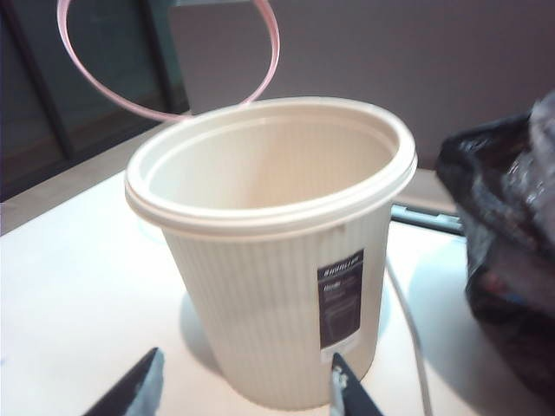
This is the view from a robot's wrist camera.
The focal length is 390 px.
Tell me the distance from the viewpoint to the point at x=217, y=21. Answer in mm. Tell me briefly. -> Along the camera's viewing axis, the point at x=217, y=21 is 803 millimetres out.
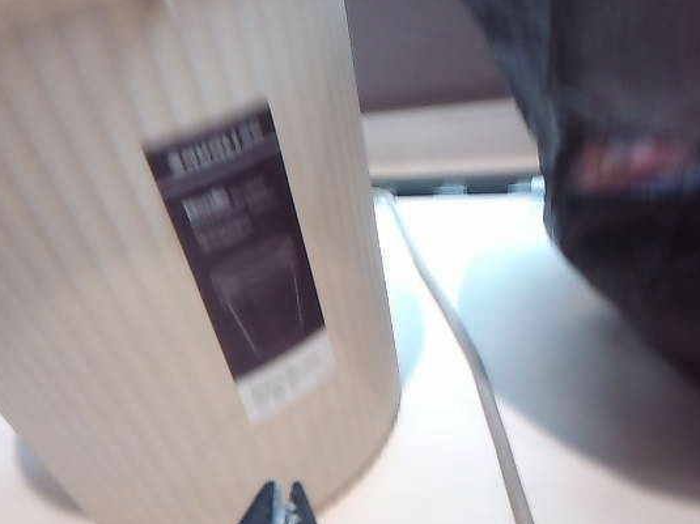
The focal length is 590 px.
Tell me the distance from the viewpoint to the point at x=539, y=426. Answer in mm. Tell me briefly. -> Along the camera's viewing axis, the point at x=539, y=426 is 298 millimetres out.
